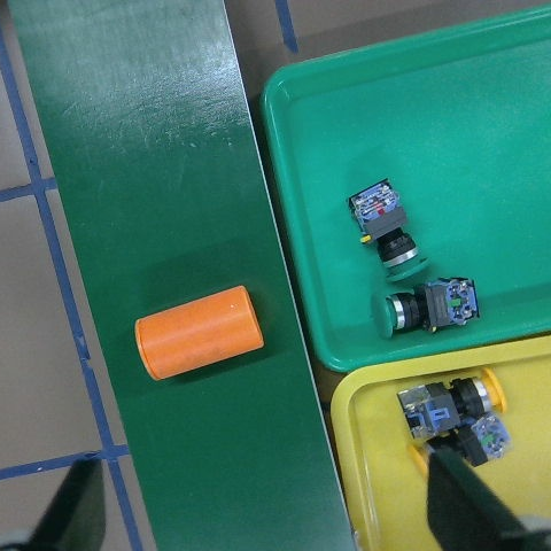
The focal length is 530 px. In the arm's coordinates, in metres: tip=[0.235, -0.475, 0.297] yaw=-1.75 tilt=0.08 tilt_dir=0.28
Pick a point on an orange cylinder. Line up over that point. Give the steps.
Orange cylinder: pixel (203, 332)
Where the gripper would land: (252, 346)
Error right in the image ≈ -0.033 m
Error up in the image ≈ 0.011 m
Image right, in the arm's axes = (cos(yaw), sin(yaw)) = (cos(-1.75), sin(-1.75)) = (-0.178, -0.984)
Image up, in the arm's axes = (-sin(yaw), cos(yaw)) = (0.984, -0.178)
Move = error right × image right + error up × image up = -0.033 × (-0.178, -0.984) + 0.011 × (0.984, -0.178) = (0.017, 0.031) m
New position = tip + move = (0.235, -0.475) + (0.017, 0.031) = (0.252, -0.444) m
Length of the move = √(0.017² + 0.031²) = 0.035 m
Already lined up (within 0.02 m)? 0.035 ≥ 0.02, so no
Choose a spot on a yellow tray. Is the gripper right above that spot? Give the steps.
Yellow tray: pixel (540, 479)
Where the gripper would land: (252, 346)
Error right in the image ≈ 0.250 m
Error up in the image ≈ -0.139 m
Image right, in the arm's axes = (cos(yaw), sin(yaw)) = (cos(-1.75), sin(-1.75)) = (-0.178, -0.984)
Image up, in the arm's axes = (-sin(yaw), cos(yaw)) = (0.984, -0.178)
Move = error right × image right + error up × image up = 0.250 × (-0.178, -0.984) + (-0.139) × (0.984, -0.178) = (-0.181, -0.221) m
New position = tip + move = (0.235, -0.475) + (-0.181, -0.221) = (0.054, -0.696) m
Length of the move = √((-0.181)² + (-0.221)²) = 0.286 m
Lined up (within 0.02 m)? 0.286 ≥ 0.02, so no
